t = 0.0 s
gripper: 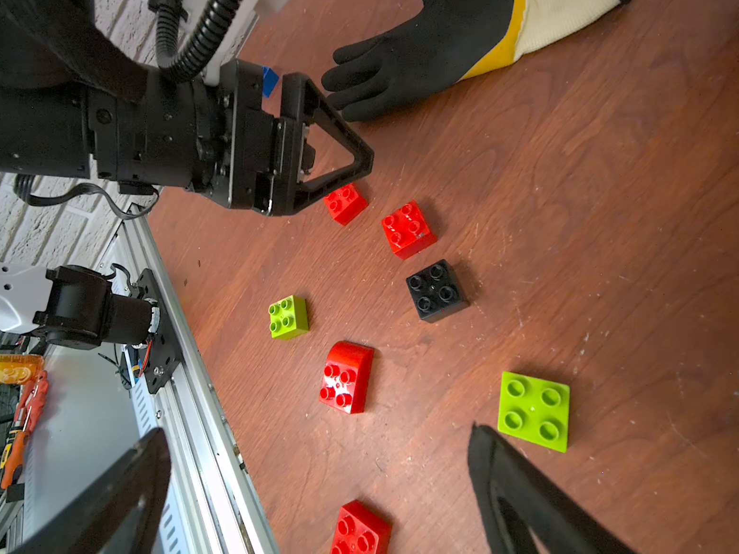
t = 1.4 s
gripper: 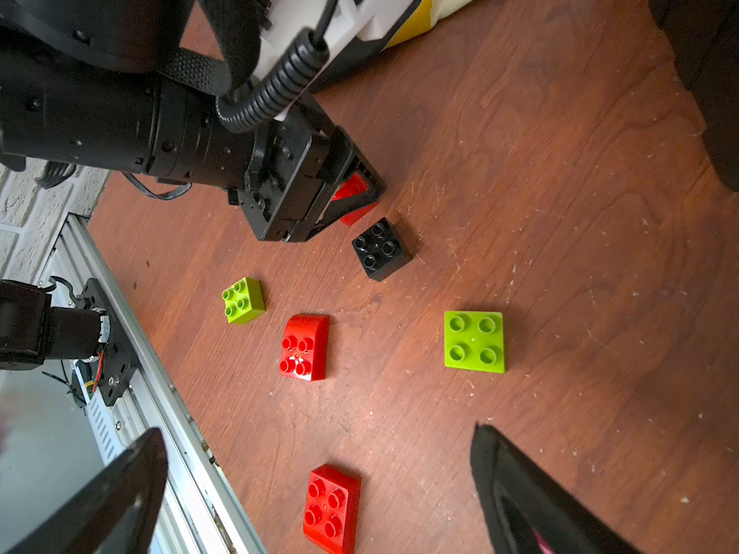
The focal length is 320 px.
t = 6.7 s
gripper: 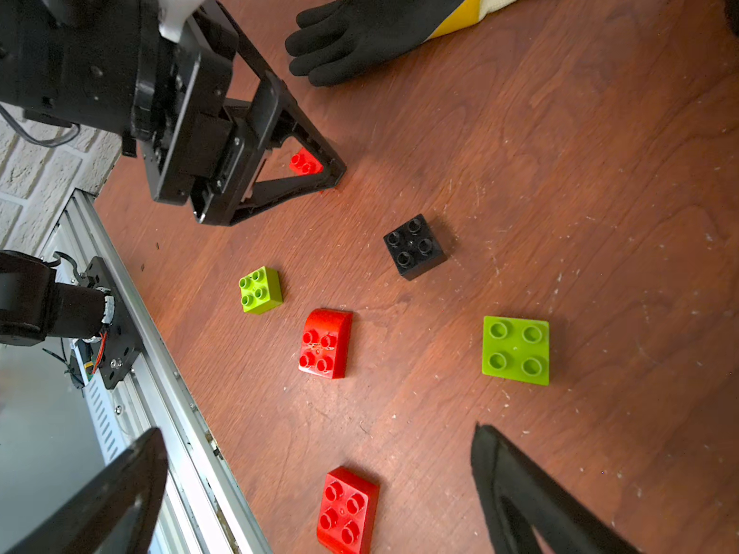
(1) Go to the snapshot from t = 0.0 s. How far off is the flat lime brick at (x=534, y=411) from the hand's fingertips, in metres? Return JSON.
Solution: {"estimate_m": 0.141}
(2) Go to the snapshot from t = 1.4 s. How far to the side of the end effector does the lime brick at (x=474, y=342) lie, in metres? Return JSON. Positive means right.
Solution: {"right_m": 0.087}
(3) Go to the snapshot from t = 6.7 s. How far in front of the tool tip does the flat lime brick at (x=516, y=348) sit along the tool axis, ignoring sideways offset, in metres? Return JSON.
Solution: {"estimate_m": 0.075}
